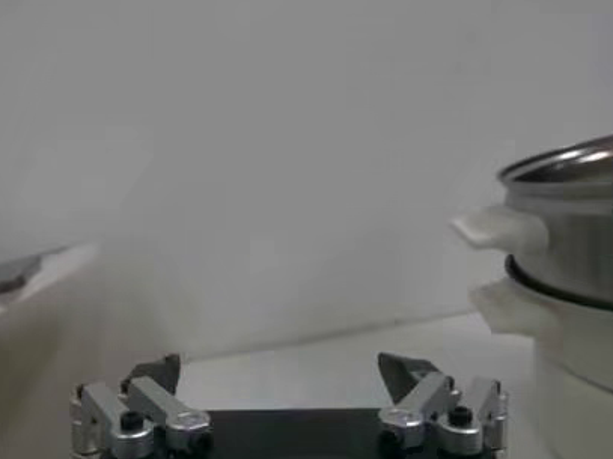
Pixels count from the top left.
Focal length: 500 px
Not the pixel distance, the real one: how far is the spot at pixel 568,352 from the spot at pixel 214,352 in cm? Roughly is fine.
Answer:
roughly 52 centimetres
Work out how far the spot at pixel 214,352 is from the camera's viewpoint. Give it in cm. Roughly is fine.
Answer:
roughly 74 centimetres
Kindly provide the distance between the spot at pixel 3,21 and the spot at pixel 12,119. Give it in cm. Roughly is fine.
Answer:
roughly 14 centimetres
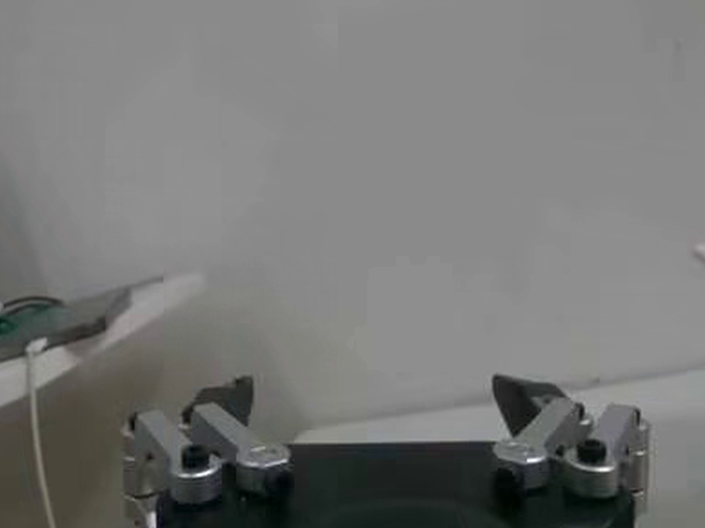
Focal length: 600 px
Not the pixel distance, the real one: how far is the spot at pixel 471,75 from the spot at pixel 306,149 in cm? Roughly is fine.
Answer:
roughly 20 centimetres
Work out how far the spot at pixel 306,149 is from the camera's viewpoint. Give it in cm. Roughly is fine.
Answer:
roughly 67 centimetres
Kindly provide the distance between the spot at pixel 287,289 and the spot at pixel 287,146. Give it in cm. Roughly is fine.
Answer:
roughly 17 centimetres
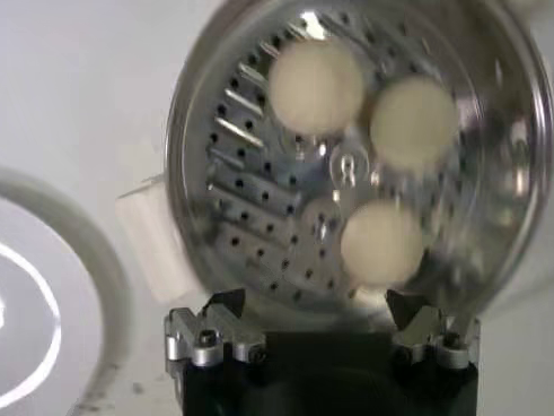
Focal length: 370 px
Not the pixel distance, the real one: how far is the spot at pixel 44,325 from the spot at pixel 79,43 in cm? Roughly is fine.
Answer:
roughly 32 centimetres
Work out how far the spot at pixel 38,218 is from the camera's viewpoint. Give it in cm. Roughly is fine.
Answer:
roughly 41 centimetres
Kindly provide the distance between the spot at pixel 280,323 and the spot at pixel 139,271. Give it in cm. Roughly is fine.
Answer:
roughly 22 centimetres
